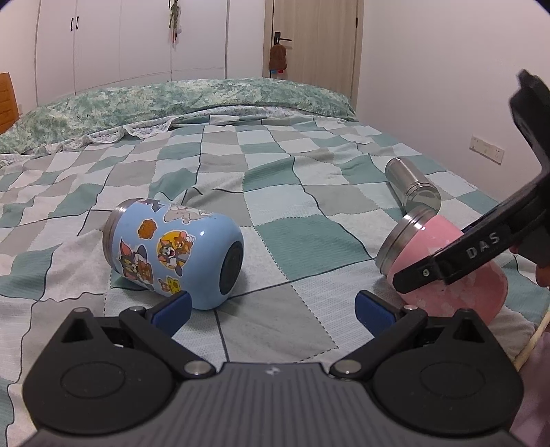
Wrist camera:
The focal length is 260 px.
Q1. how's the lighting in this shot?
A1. bright, even indoor light

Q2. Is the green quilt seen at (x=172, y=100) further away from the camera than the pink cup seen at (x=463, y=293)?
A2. Yes

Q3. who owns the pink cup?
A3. can't tell from the photo

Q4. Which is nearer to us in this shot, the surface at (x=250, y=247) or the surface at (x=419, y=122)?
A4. The surface at (x=250, y=247)

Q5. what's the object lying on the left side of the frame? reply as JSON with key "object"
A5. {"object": "blue cup with cartoon pictures"}

